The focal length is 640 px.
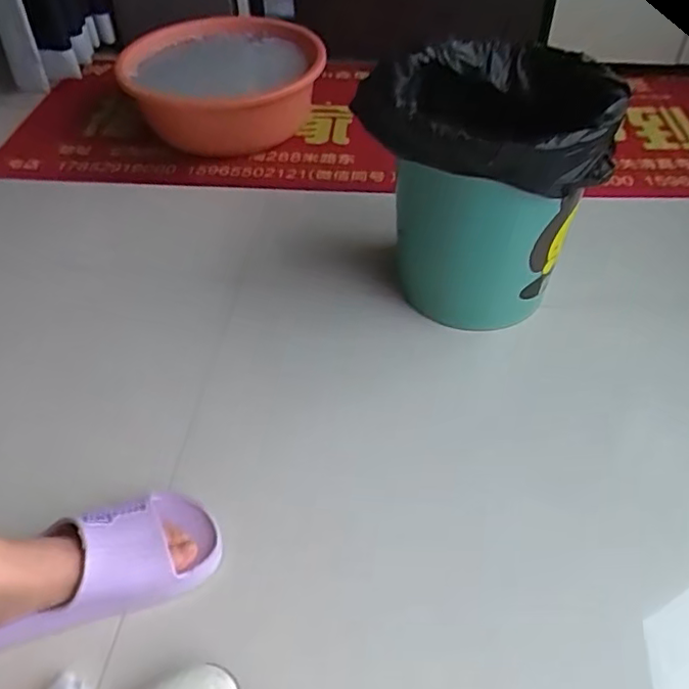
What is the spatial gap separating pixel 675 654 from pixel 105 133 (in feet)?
6.085

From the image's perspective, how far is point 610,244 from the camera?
1269mm

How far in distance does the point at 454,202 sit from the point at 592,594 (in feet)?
4.501

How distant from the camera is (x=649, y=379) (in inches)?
60.29

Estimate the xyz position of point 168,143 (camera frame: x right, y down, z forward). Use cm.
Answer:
(-32.9, -37.5, 119.4)

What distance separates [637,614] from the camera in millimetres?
1677

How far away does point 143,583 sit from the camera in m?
0.585

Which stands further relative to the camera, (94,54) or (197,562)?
(94,54)

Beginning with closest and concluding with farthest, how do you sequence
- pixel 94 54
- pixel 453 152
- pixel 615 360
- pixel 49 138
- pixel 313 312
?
1. pixel 453 152
2. pixel 313 312
3. pixel 49 138
4. pixel 94 54
5. pixel 615 360

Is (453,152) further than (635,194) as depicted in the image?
No

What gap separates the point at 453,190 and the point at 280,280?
0.400m

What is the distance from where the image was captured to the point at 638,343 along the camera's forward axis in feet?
4.829

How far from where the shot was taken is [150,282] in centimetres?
108.3

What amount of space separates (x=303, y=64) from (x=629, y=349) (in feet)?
3.183

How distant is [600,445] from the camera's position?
1.625m

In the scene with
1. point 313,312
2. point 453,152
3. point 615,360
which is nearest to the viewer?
point 453,152

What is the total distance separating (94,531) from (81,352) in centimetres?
64.3

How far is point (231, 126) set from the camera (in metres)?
1.135

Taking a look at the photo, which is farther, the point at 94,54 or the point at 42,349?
the point at 94,54

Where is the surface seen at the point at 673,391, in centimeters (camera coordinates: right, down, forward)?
(78.7, 11.1, 153.0)

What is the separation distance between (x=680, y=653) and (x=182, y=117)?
69.03 inches

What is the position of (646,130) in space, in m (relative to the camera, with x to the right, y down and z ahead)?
(0.612, -0.434, 1.294)

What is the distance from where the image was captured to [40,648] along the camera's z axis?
1.889 feet
